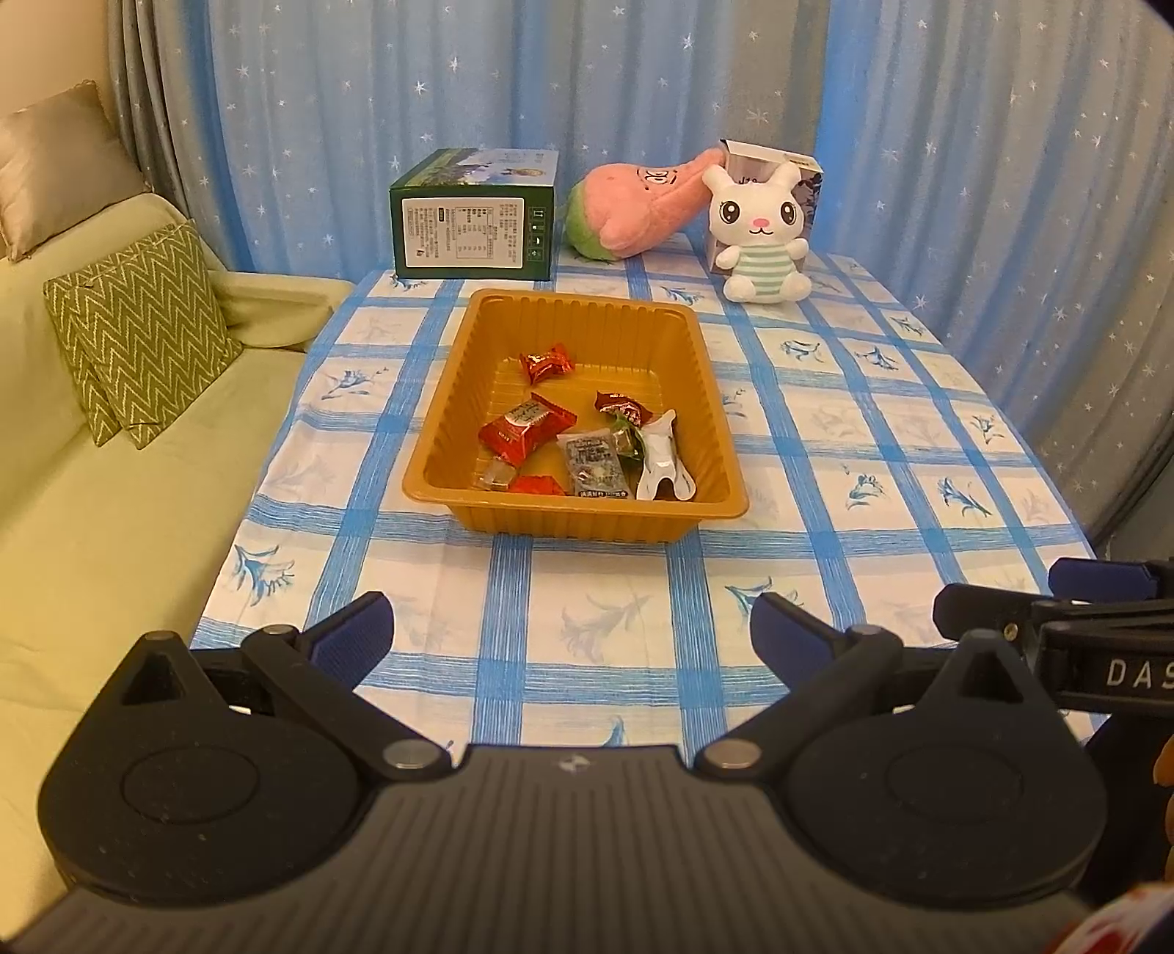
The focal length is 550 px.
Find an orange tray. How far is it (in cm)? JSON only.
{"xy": [637, 349], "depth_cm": 52.6}
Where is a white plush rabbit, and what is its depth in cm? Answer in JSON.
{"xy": [756, 220], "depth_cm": 59.6}
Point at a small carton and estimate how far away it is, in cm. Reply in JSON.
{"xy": [470, 213], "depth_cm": 60.6}
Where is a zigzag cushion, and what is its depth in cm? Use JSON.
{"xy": [144, 316], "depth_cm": 83.5}
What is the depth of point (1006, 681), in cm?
6.3
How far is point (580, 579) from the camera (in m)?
0.360
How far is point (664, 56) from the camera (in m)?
0.740
